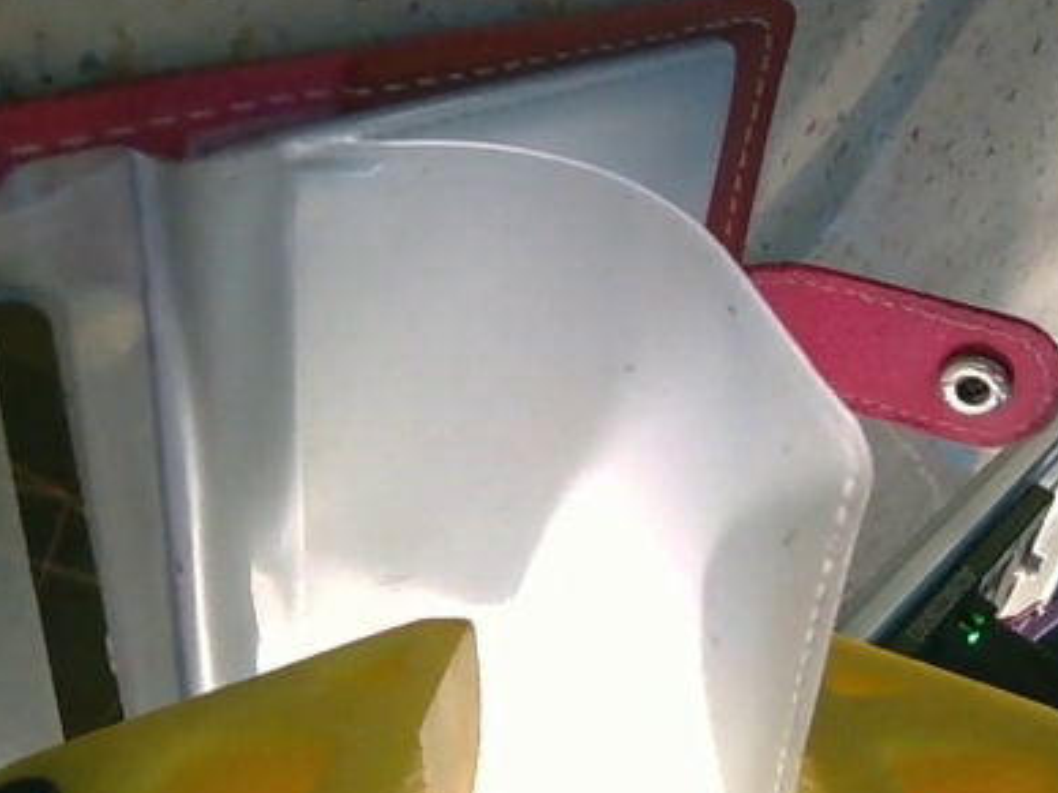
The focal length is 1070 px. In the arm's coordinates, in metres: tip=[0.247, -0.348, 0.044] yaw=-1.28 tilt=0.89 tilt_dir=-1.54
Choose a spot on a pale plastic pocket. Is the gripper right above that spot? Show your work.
Pale plastic pocket: at (576, 445)
Spot straight below the gripper: (503, 594)
Gap right in the image ~ 0.008 m
Gap up in the image ~ 0.014 m
Image right, in the arm's axes = (cos(yaw), sin(yaw)) = (cos(-1.28), sin(-1.28)) = (0.287, -0.958)
Image up, in the arm's axes = (-sin(yaw), cos(yaw)) = (0.958, 0.287)
Move = gap right * image right + gap up * image up = 0.008 * (0.287, -0.958) + 0.014 * (0.958, 0.287) = (0.016, -0.004) m
Target = tip + move = (0.247, -0.348) + (0.016, -0.004) = (0.263, -0.352) m
Distance to move = sqrt(0.016**2 + (-0.004)**2) = 0.016 m
Lined up (within 0.02 m)? 0.016 < 0.02, so yes
